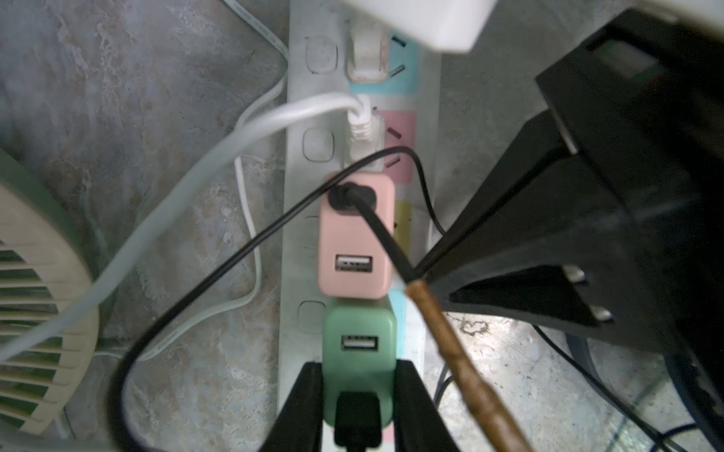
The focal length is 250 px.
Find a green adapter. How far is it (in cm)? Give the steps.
Pixel: (360, 322)
Opposite edges: (322, 360), (396, 361)
Size in pixels = √((396 - 322)² + (361 - 360)²) = 74 px
True size ≈ 2.3 cm
Depth = focal length · true size / size in pixels = 250 · 2.3 / 74 = 7.8 cm
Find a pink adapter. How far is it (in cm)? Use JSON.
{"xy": [353, 261], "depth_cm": 8.4}
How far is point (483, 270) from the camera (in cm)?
8.6
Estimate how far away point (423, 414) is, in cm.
6.3
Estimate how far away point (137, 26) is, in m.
0.163
